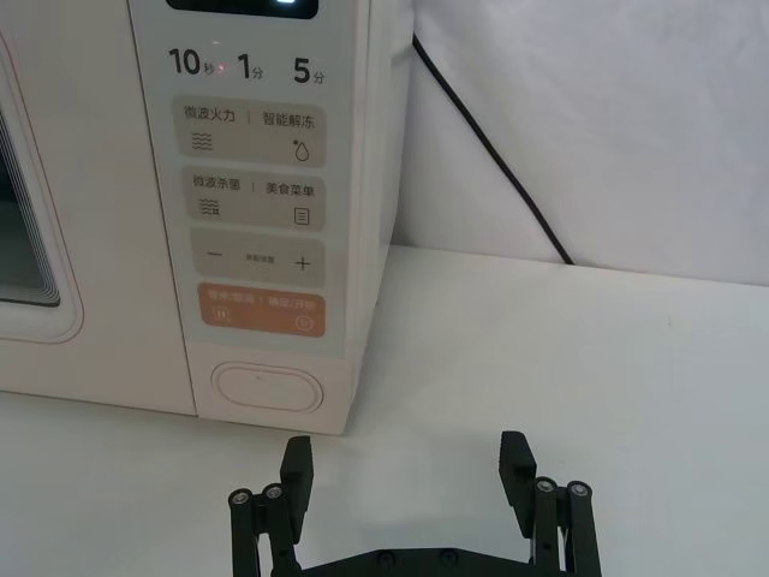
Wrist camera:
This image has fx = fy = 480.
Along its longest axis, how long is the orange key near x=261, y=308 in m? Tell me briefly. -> 0.058 metres end to end.
